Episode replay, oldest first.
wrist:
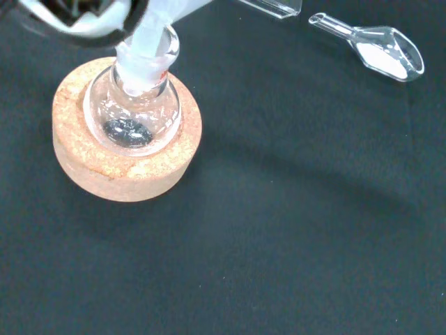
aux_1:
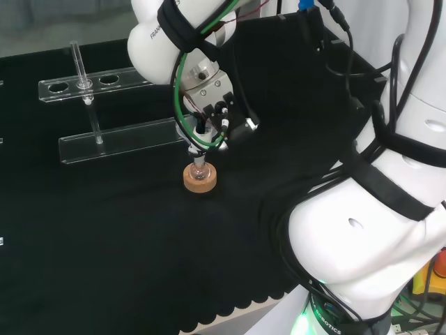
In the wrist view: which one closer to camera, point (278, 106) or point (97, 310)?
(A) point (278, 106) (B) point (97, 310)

(B)

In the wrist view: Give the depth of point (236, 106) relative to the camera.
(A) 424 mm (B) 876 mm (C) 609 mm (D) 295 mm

(D)

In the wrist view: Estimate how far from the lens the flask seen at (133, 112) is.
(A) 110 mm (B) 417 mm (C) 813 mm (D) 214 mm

(D)

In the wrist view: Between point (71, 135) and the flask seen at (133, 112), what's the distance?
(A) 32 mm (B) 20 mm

(A)

